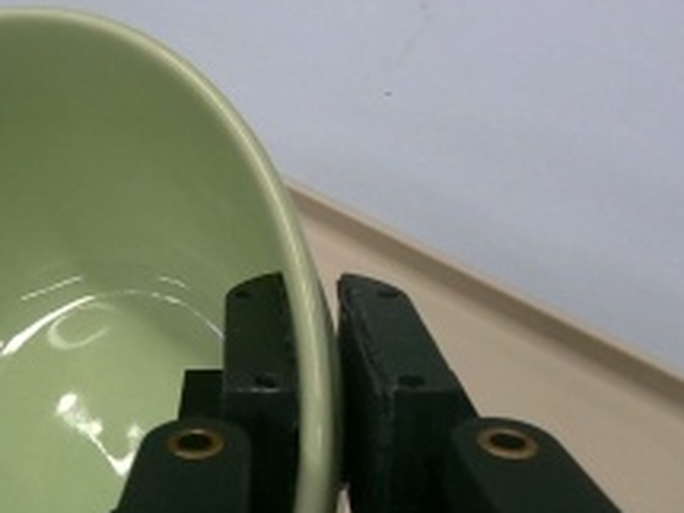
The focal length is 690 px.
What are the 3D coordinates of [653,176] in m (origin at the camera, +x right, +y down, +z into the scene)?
(0.115, -0.029, 0.276)

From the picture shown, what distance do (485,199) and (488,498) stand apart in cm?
22.3

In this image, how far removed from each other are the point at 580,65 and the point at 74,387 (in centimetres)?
25.3

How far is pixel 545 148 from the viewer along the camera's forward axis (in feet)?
0.949

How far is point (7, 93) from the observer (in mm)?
133

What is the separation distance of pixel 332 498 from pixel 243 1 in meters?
0.339

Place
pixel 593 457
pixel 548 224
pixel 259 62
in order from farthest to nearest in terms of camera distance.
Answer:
pixel 259 62 > pixel 548 224 > pixel 593 457

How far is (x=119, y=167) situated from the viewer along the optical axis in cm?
14.2

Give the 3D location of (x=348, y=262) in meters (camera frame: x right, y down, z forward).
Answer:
(0.002, 0.003, 0.263)

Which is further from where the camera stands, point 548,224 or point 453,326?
point 548,224

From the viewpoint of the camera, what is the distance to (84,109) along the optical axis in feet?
0.434

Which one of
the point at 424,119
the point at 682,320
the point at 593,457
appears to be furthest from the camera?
the point at 424,119

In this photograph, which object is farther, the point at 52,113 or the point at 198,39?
the point at 198,39

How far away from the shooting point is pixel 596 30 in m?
0.326

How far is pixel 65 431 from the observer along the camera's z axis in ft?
0.508

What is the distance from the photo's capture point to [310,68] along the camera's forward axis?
33.3 cm

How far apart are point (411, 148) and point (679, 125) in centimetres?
10.2

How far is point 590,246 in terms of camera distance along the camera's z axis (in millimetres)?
260

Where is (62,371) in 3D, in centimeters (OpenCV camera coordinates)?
(-6.8, 2.8, 15.9)

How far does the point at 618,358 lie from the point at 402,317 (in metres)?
0.158

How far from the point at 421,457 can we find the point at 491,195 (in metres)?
0.213

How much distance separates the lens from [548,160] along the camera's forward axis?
0.286 metres
